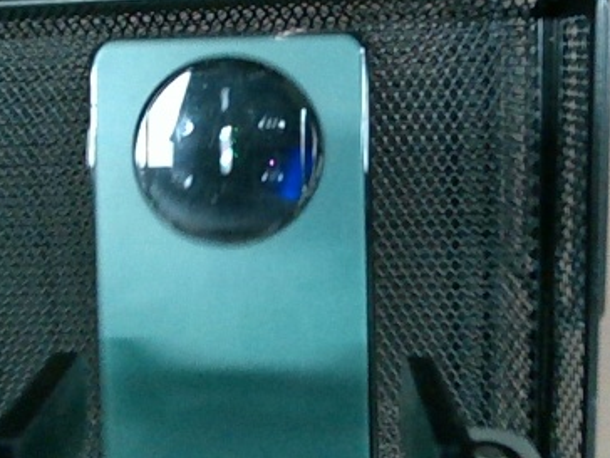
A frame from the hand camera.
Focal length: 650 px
alignment offset from the tool axis to the green phone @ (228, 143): left by 0.5 centimeters and up by 6.0 centimeters
the green phone ahead of fingertips along the approach axis: 0.7 centimeters
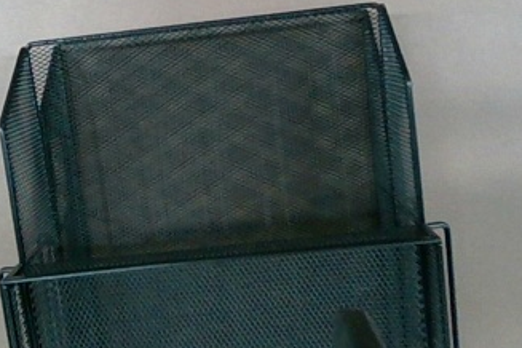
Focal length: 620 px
the basket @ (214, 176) ahead of fingertips along the approach axis: 32.3 centimeters
